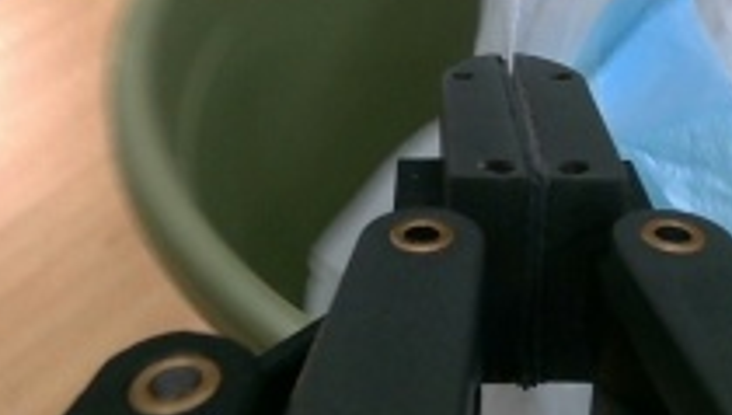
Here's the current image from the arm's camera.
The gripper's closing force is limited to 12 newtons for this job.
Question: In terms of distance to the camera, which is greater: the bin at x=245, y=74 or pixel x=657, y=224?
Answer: the bin at x=245, y=74

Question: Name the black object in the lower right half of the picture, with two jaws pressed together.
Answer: It is a black robotic gripper with its jaws closed.

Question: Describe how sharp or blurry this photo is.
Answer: The photo is rather soft and blurry overall, with little fine detail.

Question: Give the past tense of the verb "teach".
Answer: Taught

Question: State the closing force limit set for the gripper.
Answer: 12 newtons

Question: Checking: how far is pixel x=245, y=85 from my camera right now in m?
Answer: 0.231 meters

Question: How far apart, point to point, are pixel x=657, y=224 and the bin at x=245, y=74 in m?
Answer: 0.172 meters

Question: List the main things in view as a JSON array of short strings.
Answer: ["black gripper", "green round container", "light blue crumpled material", "white material", "wood-look surface"]

